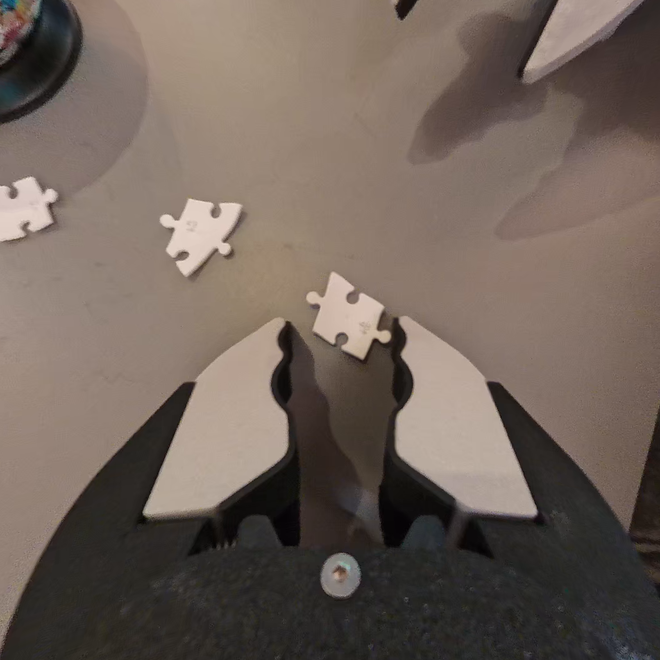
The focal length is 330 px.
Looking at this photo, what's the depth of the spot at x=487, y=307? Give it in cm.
14.5 cm
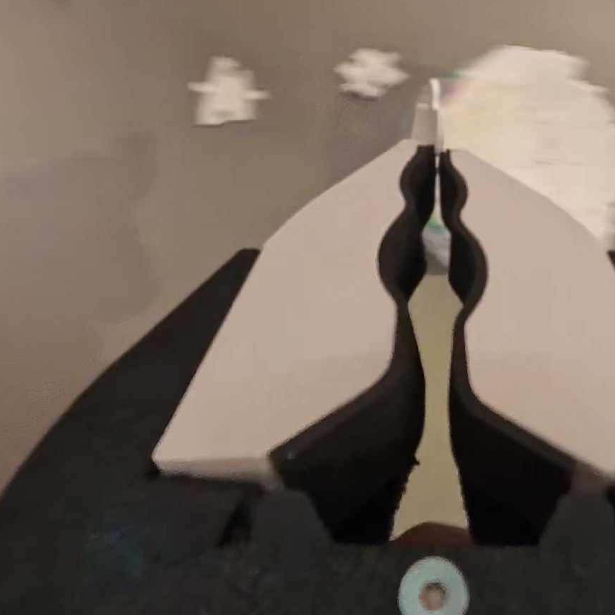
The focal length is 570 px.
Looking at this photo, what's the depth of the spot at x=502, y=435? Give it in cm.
6.8 cm
